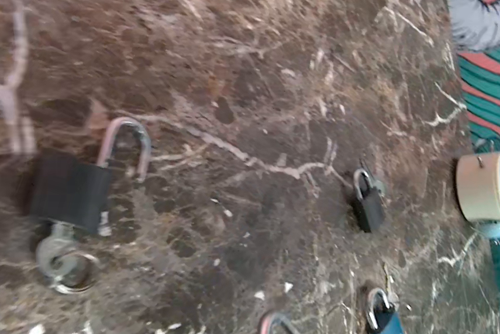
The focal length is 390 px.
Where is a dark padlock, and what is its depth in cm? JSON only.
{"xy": [368, 196], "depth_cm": 34.5}
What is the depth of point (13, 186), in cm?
16.5
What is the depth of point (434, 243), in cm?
45.3
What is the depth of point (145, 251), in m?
0.203
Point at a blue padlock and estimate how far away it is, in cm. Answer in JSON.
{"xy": [384, 326], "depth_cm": 33.1}
